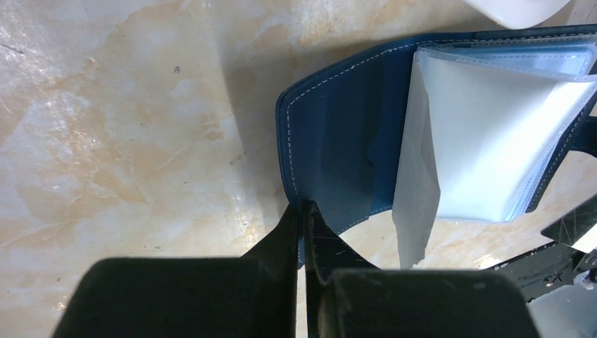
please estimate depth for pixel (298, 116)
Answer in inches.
4.8 inches
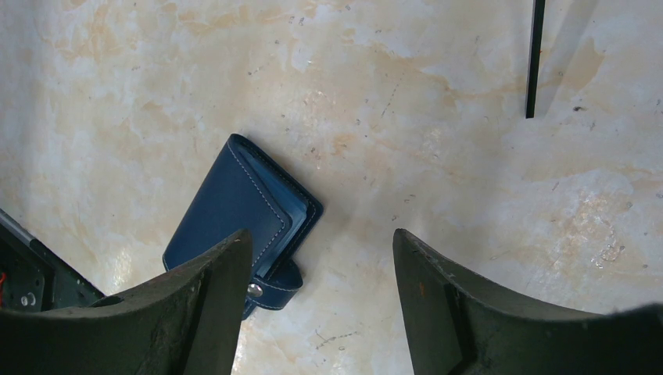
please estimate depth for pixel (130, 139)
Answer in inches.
10.4 inches
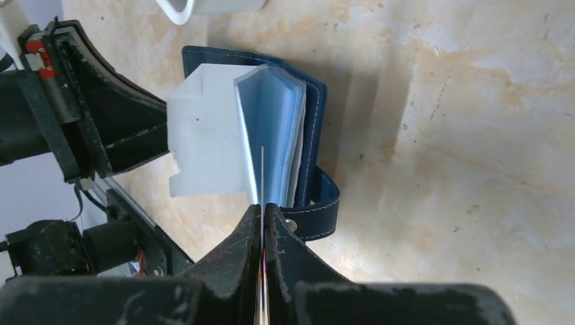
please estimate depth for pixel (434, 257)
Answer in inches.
7.1 inches
